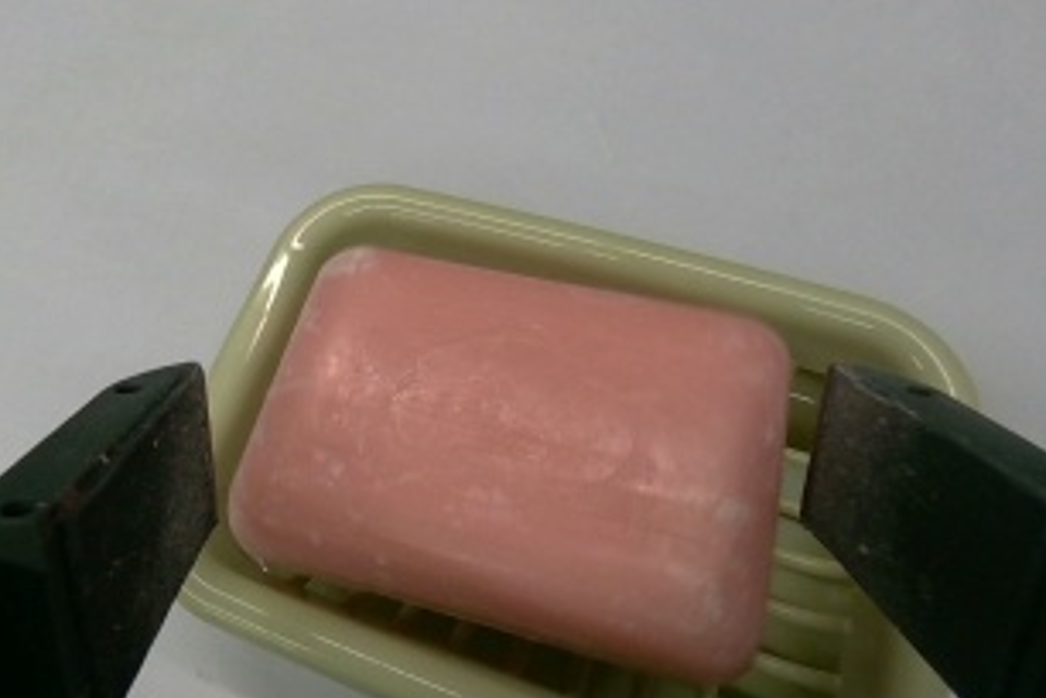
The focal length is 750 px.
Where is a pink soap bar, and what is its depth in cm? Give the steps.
Location: (511, 460)
Edges: (264, 401), (772, 510)
Apparent size = √((772 - 264)² + (510 - 401)²) = 520 px
Real size ≈ 7.6 cm
Depth = focal length · real size / apparent size = 750 · 7.6 / 520 = 11.0 cm
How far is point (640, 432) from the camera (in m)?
0.106
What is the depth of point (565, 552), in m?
0.101
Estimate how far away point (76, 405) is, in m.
0.170
